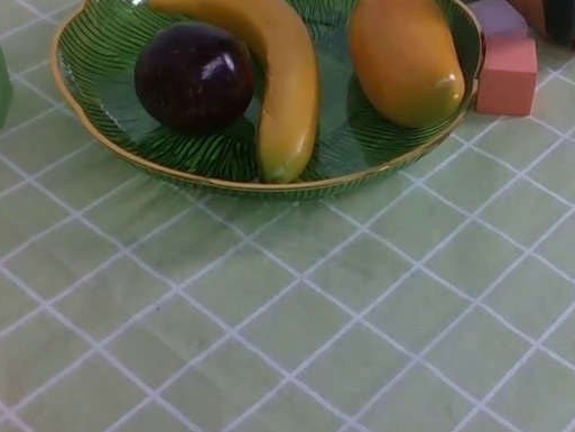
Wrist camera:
Q: Is the point at (39, 429) nearer the camera than the point at (157, 227), or is it the reverse?
A: the point at (39, 429)
Q: For the point at (230, 345) and the point at (365, 81), whose distance to the camera is larger?
A: the point at (365, 81)
Q: Need depth of the point at (326, 362) from the camera.
A: 19.9 in
Q: What distance separates the point at (457, 115) from the camera?
A: 22.9 in
Q: If I'm looking through this camera, how far away is the point at (269, 65)?
A: 23.4 in
